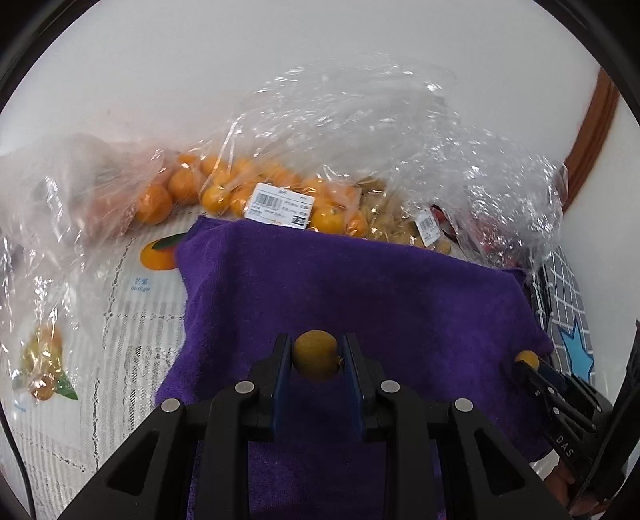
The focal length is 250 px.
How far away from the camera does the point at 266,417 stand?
68 millimetres

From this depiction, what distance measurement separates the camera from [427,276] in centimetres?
21.3

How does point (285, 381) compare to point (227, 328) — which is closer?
point (285, 381)

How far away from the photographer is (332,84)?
18.8cm

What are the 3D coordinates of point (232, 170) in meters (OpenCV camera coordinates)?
(-0.080, -0.102, 0.209)

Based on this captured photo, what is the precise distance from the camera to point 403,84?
0.690 feet

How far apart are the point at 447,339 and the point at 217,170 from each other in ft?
0.871

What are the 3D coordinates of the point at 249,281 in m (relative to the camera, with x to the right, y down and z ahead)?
(-0.046, 0.003, 0.166)

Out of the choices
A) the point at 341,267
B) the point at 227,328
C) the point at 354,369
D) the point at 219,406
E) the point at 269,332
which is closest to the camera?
the point at 219,406

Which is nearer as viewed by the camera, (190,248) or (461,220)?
(190,248)

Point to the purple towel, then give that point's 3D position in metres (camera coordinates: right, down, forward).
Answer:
(360, 288), at (0.036, 0.009, 0.197)

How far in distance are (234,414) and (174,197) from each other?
0.717 ft

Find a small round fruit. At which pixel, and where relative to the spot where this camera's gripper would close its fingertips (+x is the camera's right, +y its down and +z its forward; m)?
[315,355], offset (0.000, 0.001, -0.022)

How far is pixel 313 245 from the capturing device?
0.600 feet

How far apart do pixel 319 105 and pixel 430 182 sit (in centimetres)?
14.8

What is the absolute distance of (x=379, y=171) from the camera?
249mm

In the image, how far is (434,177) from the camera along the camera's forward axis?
9.55 inches

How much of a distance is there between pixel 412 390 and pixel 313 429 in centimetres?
8.2

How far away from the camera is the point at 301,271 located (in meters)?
0.184
